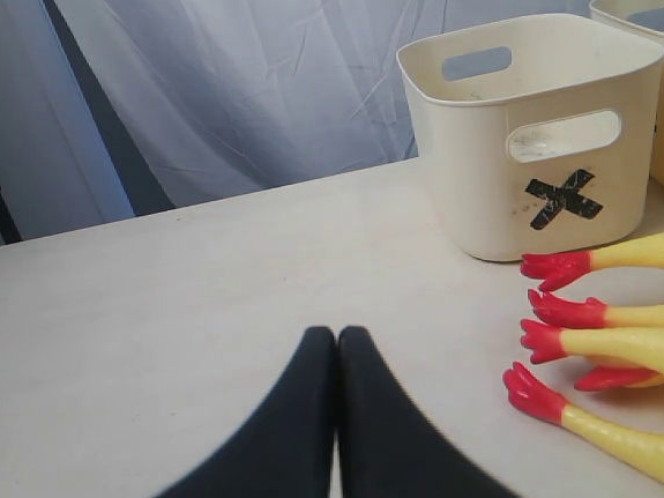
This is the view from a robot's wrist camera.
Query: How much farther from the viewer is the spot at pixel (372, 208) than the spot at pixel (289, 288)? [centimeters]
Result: 9.6 cm
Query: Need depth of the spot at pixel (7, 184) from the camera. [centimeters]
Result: 104.4 cm
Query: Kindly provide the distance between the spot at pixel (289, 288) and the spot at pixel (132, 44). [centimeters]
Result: 52.3 cm
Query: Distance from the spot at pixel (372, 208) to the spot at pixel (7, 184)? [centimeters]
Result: 77.8 cm
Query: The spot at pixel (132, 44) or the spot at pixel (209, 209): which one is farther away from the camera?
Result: The spot at pixel (132, 44)
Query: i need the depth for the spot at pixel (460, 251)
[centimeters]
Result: 50.1 cm
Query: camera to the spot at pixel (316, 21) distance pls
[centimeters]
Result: 74.6 cm
